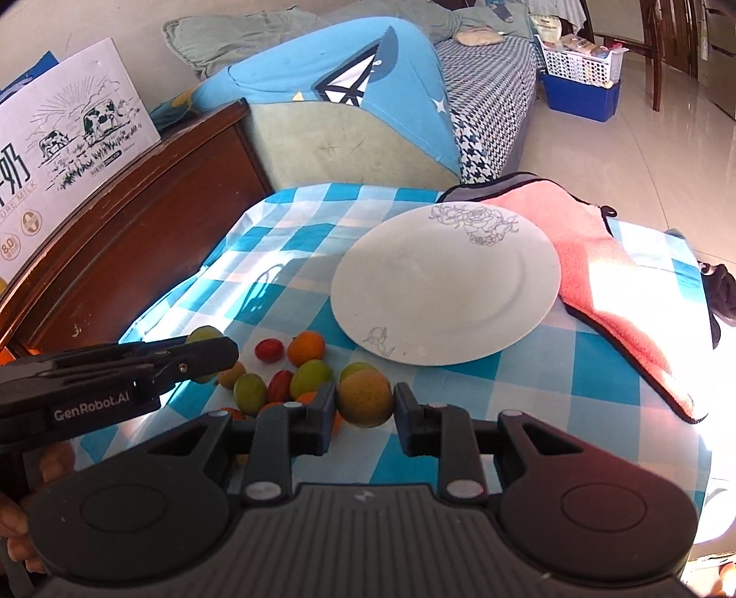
- What's the depth of the spot at (x=415, y=92) in this frame? Measure in centimeters.
- 33.8 centimetres
- Between the spot at (x=566, y=282) and the spot at (x=522, y=410), which is further from where the shot was taken?
- the spot at (x=566, y=282)
- which one is more distant the spot at (x=176, y=88) or the spot at (x=210, y=214)
- the spot at (x=176, y=88)
- How far is the spot at (x=291, y=225) from where the picture was taken? Measure in centimeters.
- 46.3 centimetres
- If I'm looking through this camera, how far away is the spot at (x=617, y=379)? Measure in centimeters.
- 19.2 centimetres
